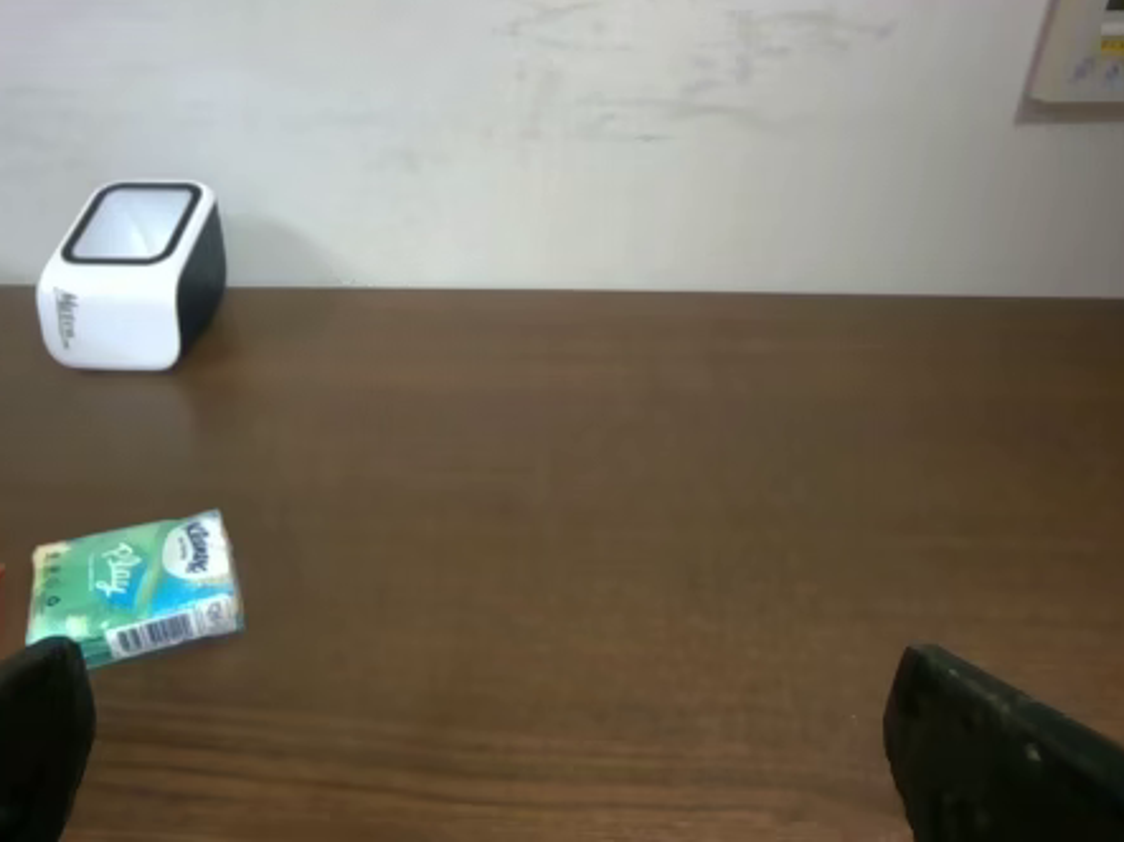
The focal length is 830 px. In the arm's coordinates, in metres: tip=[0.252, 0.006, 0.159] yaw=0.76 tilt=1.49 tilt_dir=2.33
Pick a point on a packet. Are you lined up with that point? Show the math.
Packet: at (133, 592)
Going straight down, the gripper lands: below the image
Error right in the image ≈ -0.137 m
Error up in the image ≈ 0.166 m
Image right, in the arm's axes = (cos(yaw), sin(yaw)) = (cos(0.76), sin(0.76)) = (0.725, 0.689)
Image up, in the arm's axes = (-sin(yaw), cos(yaw)) = (-0.689, 0.725)
Move = error right * image right + error up * image up = -0.137 * (0.725, 0.689) + 0.166 * (-0.689, 0.725) = (-0.214, 0.026) m
New position = tip + move = (0.252, 0.006) + (-0.214, 0.026) = (0.038, 0.032) m
Distance to move = sqrt((-0.214)^2 + 0.026^2) = 0.216 m
Lined up (within 0.02 m)? 0.216 >= 0.02, so no
